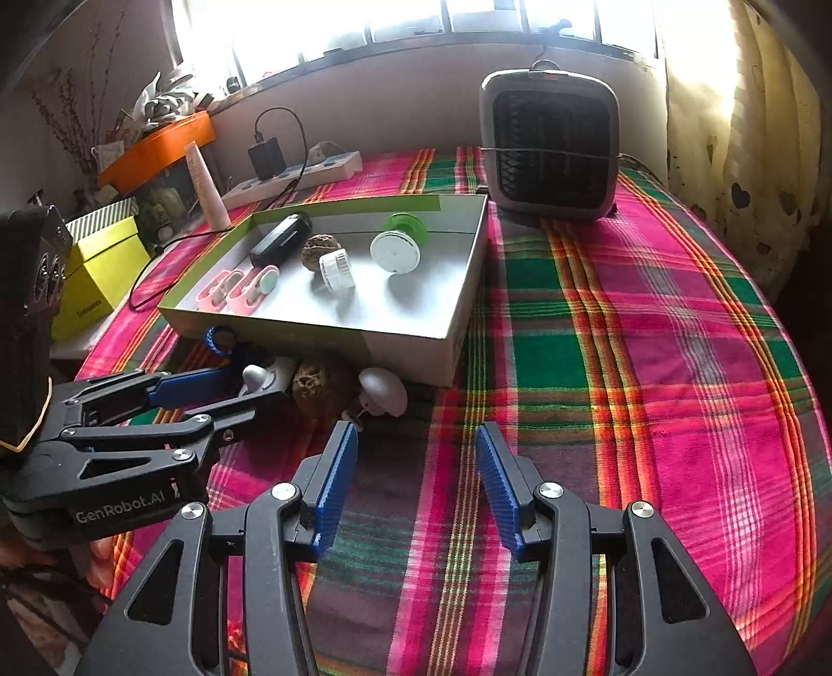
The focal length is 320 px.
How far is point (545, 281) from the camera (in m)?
0.194
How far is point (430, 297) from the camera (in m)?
0.198
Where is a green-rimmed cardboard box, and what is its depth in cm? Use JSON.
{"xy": [304, 325], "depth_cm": 14.8}
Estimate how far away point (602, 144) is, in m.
0.175
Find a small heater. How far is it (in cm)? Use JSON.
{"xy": [550, 125], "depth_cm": 18.3}
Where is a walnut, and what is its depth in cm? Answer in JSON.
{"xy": [319, 245], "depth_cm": 21.9}
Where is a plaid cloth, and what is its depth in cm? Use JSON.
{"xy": [622, 353], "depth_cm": 14.7}
